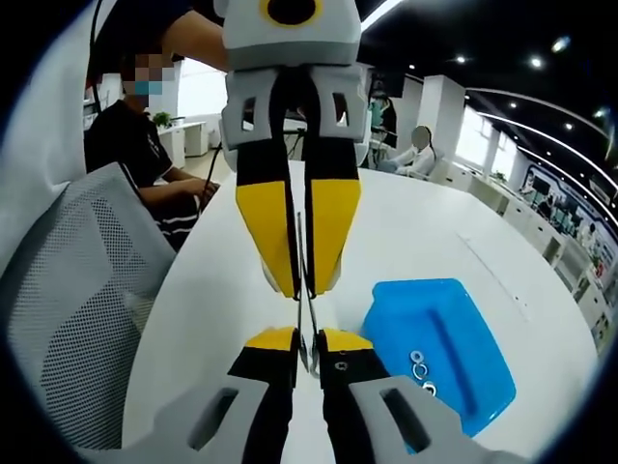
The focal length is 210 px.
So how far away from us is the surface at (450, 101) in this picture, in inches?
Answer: approximately 104.9 inches
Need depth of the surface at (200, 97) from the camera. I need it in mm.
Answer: approximately 3216 millimetres
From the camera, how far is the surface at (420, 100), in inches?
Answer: approximately 131.5 inches
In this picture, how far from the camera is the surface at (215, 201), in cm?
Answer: approximately 39.6 centimetres
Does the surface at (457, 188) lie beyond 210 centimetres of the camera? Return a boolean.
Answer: true
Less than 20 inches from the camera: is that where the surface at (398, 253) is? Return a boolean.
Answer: true
